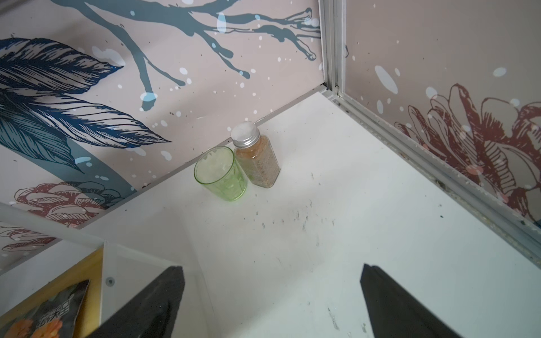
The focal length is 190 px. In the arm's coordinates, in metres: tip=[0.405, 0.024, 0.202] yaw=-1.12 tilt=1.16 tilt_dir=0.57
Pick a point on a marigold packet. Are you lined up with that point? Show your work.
Marigold packet: pixel (49, 320)
Going straight down, the gripper lands at: (311, 310)
Error right in the image ≈ -0.217 m
Error up in the image ≈ -0.014 m
Image right, in the arm's axes = (cos(yaw), sin(yaw)) = (cos(-1.12), sin(-1.12)) = (0.436, -0.900)
Image up, in the arm's axes = (-sin(yaw), cos(yaw)) = (0.900, 0.436)
Move = error right * image right + error up * image up = -0.217 * (0.436, -0.900) + (-0.014) * (0.900, 0.436) = (-0.107, 0.189) m
New position = tip + move = (0.405, 0.024) + (-0.107, 0.189) = (0.298, 0.213) m
Length of the move = sqrt((-0.107)^2 + 0.189^2) = 0.217 m
Lined up (within 0.02 m)? 0.217 >= 0.02, so no
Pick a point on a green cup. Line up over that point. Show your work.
Green cup: pixel (218, 183)
Going straight down, the gripper lands at: (311, 310)
Error right in the image ≈ -0.119 m
Error up in the image ≈ 0.151 m
Image right, in the arm's axes = (cos(yaw), sin(yaw)) = (cos(-1.12), sin(-1.12)) = (0.436, -0.900)
Image up, in the arm's axes = (-sin(yaw), cos(yaw)) = (0.900, 0.436)
Move = error right * image right + error up * image up = -0.119 * (0.436, -0.900) + 0.151 * (0.900, 0.436) = (0.084, 0.173) m
New position = tip + move = (0.405, 0.024) + (0.084, 0.173) = (0.489, 0.197) m
Length of the move = sqrt(0.084^2 + 0.173^2) = 0.192 m
Lined up already (within 0.02 m)? 0.192 >= 0.02, so no
